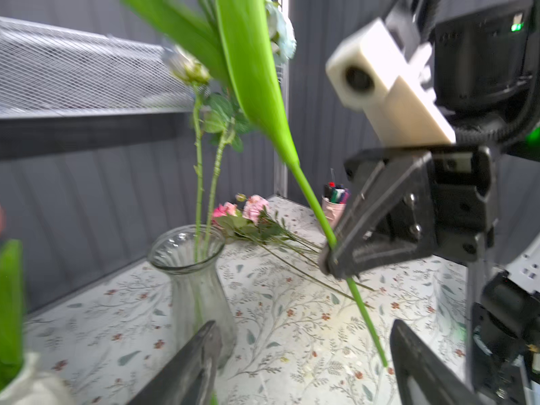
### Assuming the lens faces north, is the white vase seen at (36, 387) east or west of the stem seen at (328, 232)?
west

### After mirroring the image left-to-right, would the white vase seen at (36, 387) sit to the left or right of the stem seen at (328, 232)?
right

